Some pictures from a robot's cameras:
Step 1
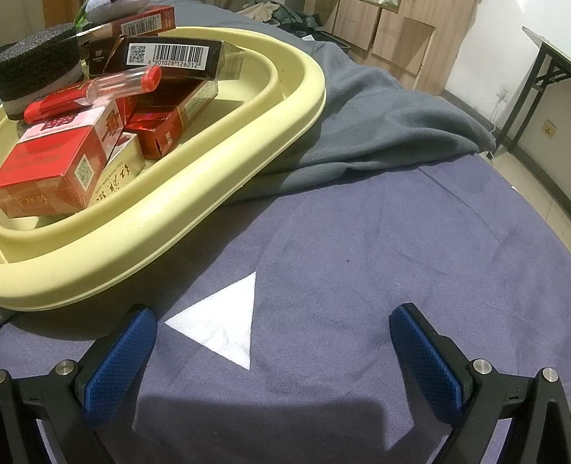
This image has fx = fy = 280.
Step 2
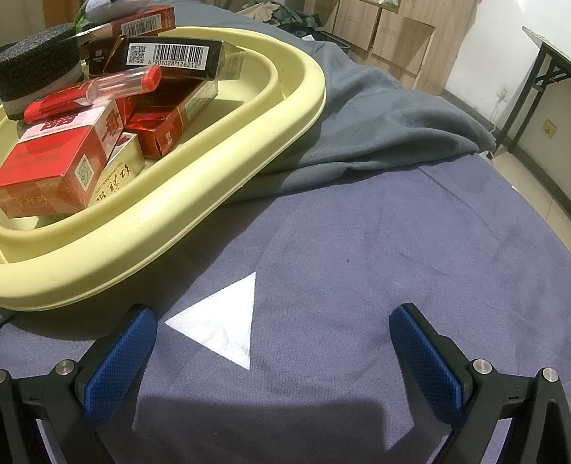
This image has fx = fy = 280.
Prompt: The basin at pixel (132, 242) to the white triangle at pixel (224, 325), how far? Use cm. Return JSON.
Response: {"result_cm": 4.7}

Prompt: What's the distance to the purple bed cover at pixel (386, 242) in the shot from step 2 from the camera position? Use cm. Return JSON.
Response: {"result_cm": 13.1}

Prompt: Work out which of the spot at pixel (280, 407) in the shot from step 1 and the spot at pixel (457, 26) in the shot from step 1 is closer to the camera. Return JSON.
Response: {"result": "spot at pixel (280, 407) in the shot from step 1"}

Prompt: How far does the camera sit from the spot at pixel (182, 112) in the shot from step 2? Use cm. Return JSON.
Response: {"result_cm": 13.9}

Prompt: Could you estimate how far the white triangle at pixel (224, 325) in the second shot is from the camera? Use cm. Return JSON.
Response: {"result_cm": 10.2}

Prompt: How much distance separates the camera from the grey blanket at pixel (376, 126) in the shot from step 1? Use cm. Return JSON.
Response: {"result_cm": 17.9}

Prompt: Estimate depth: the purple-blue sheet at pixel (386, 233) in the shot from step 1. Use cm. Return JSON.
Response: {"result_cm": 13.5}

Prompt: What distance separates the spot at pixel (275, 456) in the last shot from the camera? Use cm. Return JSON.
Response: {"result_cm": 7.3}

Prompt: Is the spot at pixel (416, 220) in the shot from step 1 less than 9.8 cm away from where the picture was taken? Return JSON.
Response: {"result": false}

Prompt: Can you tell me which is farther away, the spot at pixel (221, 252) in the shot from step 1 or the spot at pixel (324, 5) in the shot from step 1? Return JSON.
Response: {"result": "spot at pixel (324, 5) in the shot from step 1"}

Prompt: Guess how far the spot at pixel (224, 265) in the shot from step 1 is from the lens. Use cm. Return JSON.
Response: {"result_cm": 11.8}

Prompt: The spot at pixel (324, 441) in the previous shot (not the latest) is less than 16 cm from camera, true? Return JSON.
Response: {"result": true}

